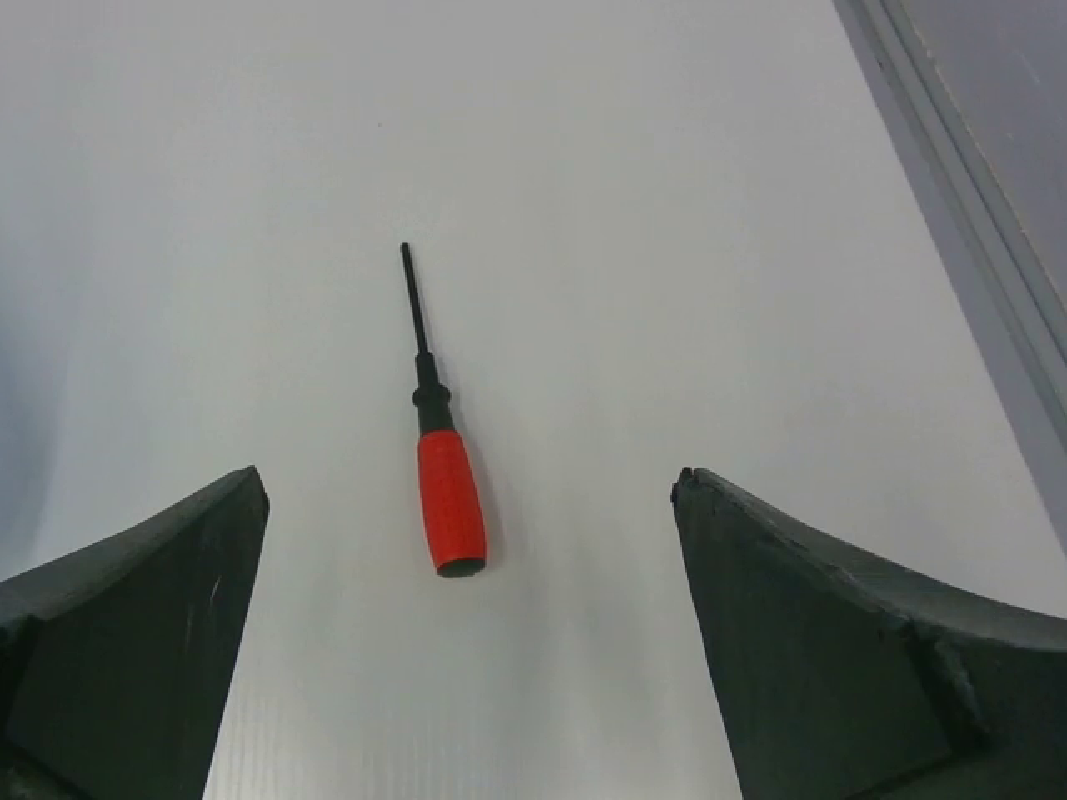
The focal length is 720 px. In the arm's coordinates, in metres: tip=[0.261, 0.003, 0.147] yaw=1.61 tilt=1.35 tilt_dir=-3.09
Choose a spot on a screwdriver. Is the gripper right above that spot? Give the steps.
Screwdriver: pixel (449, 484)
Where the gripper would land: (492, 611)
Gap right in the image ≈ -0.015 m
Gap up in the image ≈ 0.043 m
Image right, in the arm's axes = (cos(yaw), sin(yaw)) = (cos(1.61), sin(1.61)) = (-0.039, 0.999)
Image up, in the arm's axes = (-sin(yaw), cos(yaw)) = (-0.999, -0.039)
Move = gap right × image right + gap up × image up = -0.015 × (-0.039, 0.999) + 0.043 × (-0.999, -0.039) = (-0.042, -0.017) m
Target = tip + move = (0.261, 0.003) + (-0.042, -0.017) = (0.219, -0.014) m
Length of the move = √((-0.042)² + (-0.017)²) = 0.045 m
Lined up (within 0.02 m)? 0.045 ≥ 0.02, so no
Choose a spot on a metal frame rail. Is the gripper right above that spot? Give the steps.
Metal frame rail: pixel (1016, 284)
Where the gripper would land: (492, 611)
Gap right in the image ≈ 0.243 m
Gap up in the image ≈ 0.146 m
Image right, in the arm's axes = (cos(yaw), sin(yaw)) = (cos(1.61), sin(1.61)) = (-0.039, 0.999)
Image up, in the arm's axes = (-sin(yaw), cos(yaw)) = (-0.999, -0.039)
Move = gap right × image right + gap up × image up = 0.243 × (-0.039, 0.999) + 0.146 × (-0.999, -0.039) = (-0.155, 0.237) m
Target = tip + move = (0.261, 0.003) + (-0.155, 0.237) = (0.106, 0.240) m
Length of the move = √((-0.155)² + 0.237²) = 0.283 m
Lined up (within 0.02 m)? 0.283 ≥ 0.02, so no
